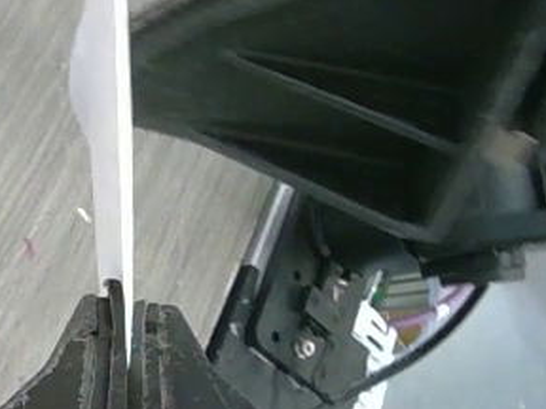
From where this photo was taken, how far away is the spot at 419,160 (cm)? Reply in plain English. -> The camera is separated from the spot at 419,160 by 17.1cm.
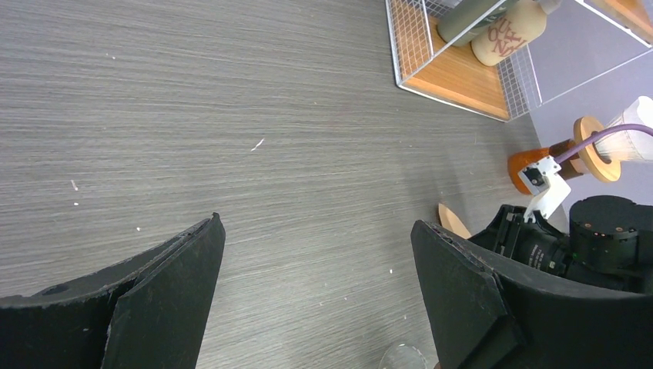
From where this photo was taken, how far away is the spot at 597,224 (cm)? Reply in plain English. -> The camera is separated from the spot at 597,224 by 30.5cm.
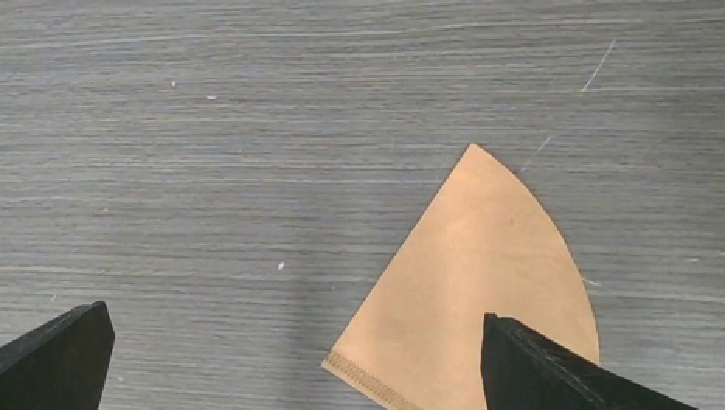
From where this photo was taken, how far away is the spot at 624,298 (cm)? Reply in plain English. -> The camera is separated from the spot at 624,298 by 28.5cm.
